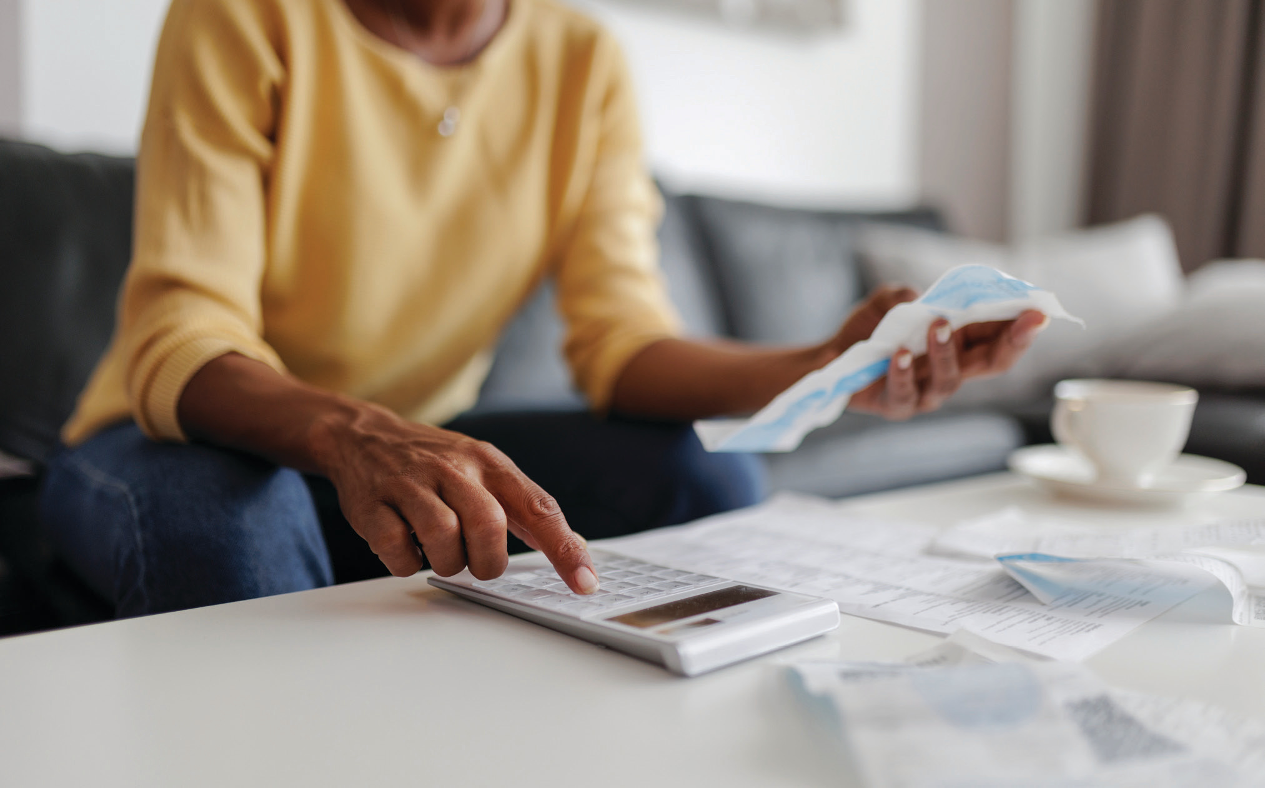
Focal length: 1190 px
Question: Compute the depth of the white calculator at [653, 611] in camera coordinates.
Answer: 45 cm.

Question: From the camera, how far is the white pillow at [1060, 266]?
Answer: 156 cm.

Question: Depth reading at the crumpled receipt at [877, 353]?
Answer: 58 cm.

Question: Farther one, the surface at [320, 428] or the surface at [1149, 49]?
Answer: The surface at [1149, 49].

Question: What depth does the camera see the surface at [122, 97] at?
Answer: 115 cm.

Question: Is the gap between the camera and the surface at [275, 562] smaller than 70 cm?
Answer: Yes.

